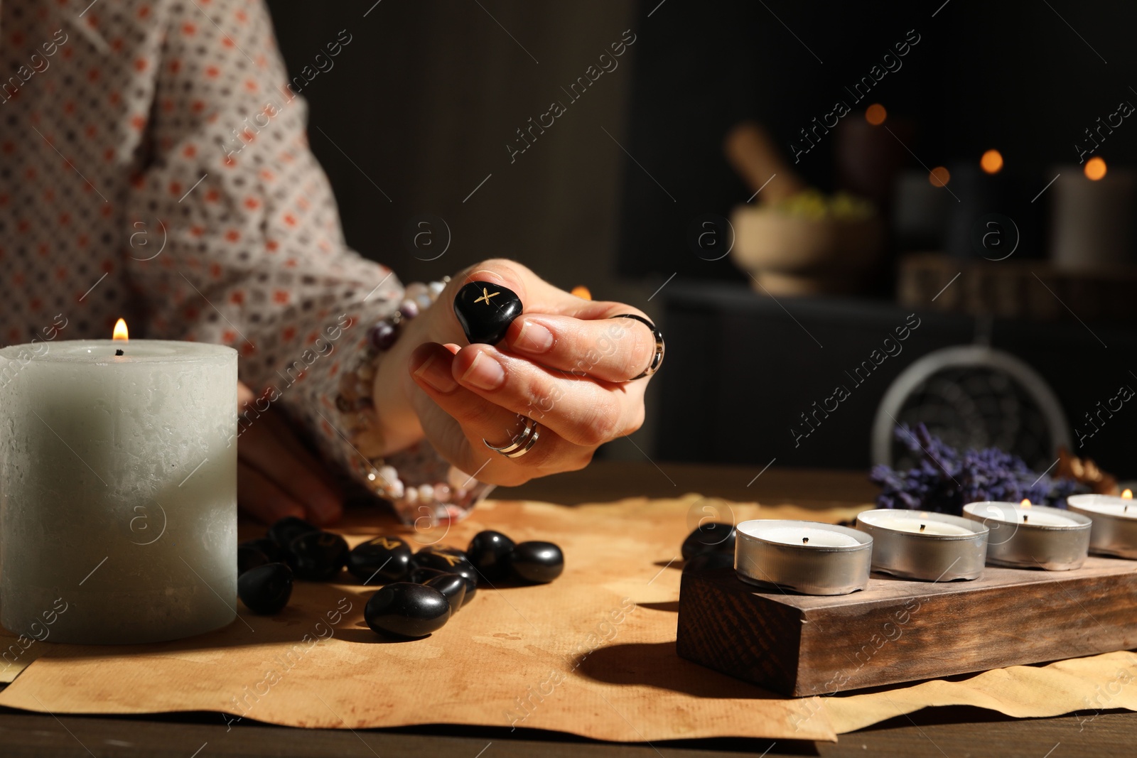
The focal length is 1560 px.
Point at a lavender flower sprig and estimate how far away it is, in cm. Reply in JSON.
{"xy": [963, 479], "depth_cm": 51.3}
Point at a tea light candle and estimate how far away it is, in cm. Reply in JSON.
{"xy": [801, 556], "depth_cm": 42.8}
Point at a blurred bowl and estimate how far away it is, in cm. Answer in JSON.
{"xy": [804, 250], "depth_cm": 118.5}
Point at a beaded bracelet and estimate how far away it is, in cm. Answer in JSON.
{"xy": [365, 420], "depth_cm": 56.7}
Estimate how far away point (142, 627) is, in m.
0.435
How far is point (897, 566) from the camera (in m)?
0.450
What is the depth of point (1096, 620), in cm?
46.9
